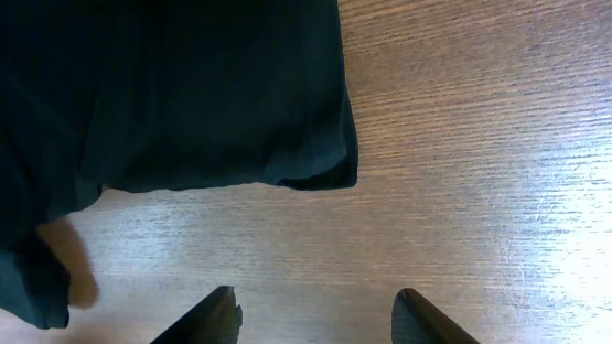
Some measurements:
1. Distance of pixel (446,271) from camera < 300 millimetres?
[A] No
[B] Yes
[B]
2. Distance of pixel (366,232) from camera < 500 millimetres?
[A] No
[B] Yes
[B]
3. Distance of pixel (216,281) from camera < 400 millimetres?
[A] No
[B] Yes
[B]
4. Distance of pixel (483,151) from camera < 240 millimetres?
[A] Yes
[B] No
[A]
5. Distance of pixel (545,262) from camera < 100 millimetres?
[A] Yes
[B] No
[B]
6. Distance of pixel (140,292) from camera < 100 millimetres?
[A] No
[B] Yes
[A]
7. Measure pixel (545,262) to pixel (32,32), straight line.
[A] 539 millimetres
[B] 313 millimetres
[B]
